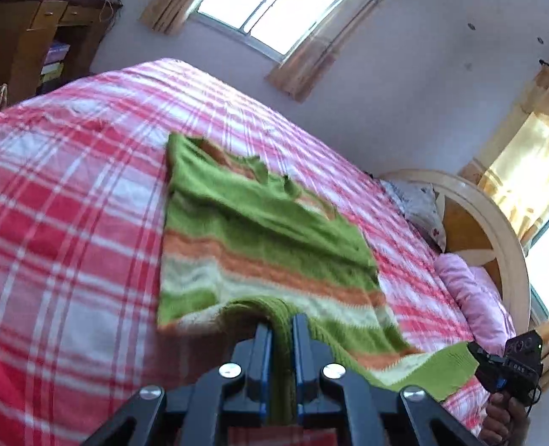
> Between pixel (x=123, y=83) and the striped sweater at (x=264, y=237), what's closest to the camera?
the striped sweater at (x=264, y=237)
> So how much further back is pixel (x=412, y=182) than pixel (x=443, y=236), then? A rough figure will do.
approximately 44 cm
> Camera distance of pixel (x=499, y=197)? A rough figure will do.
approximately 126 cm
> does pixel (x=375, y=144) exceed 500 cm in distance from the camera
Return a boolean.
false
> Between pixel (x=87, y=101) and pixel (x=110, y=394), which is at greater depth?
pixel (x=87, y=101)
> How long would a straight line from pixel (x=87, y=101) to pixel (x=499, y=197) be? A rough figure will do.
approximately 205 cm
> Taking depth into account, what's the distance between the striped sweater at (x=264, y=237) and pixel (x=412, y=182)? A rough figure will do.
approximately 189 cm
